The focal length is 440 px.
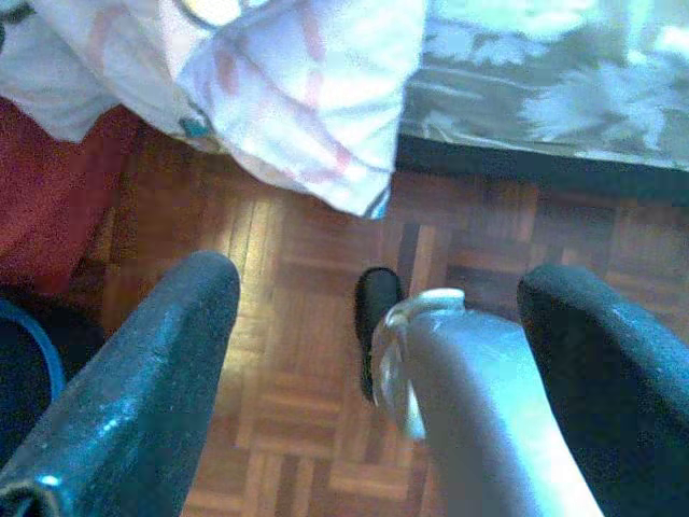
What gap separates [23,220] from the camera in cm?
46.2

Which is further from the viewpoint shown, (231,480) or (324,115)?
(231,480)

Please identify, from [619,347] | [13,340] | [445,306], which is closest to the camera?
[619,347]

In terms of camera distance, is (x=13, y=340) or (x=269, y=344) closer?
(x=13, y=340)

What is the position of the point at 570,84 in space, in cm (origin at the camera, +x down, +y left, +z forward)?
(-12.8, -16.4, 31.6)

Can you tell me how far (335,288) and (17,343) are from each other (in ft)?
1.273

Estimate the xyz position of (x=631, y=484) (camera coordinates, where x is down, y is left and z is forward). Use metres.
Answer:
(0.035, -0.044, 0.067)

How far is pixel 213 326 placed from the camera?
85mm

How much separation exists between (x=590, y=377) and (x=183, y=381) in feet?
0.226

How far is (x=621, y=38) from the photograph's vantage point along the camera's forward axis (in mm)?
267

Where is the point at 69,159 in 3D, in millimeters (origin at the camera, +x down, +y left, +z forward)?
(-108, 306, 474)

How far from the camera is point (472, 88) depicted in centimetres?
33.7

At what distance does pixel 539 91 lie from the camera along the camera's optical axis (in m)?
0.330

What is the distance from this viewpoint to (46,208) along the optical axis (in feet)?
1.581

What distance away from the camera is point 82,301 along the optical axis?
641 mm

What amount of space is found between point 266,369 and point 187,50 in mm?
530

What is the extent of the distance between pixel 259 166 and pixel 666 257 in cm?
67.3

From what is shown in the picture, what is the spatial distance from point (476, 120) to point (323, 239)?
32.2 centimetres

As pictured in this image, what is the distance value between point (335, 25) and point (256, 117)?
7.4 cm

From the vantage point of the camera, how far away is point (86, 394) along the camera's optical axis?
2.23 inches

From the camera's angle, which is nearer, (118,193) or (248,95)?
(248,95)

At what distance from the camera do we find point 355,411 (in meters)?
0.668

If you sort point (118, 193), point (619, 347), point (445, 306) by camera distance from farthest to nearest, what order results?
point (118, 193) > point (445, 306) > point (619, 347)
